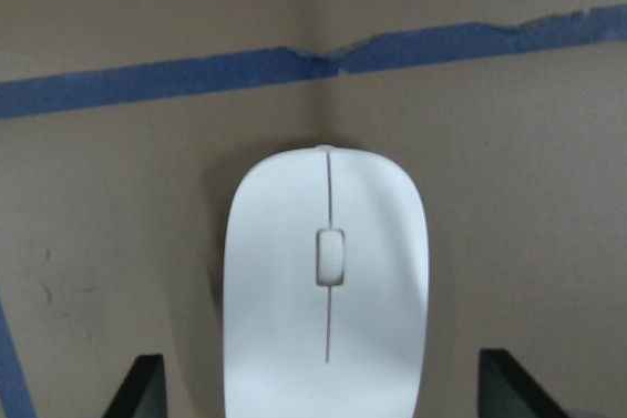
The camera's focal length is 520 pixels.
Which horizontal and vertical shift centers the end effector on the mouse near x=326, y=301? right 1 mm, up 24 mm
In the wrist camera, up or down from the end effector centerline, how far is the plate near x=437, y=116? no plate in view
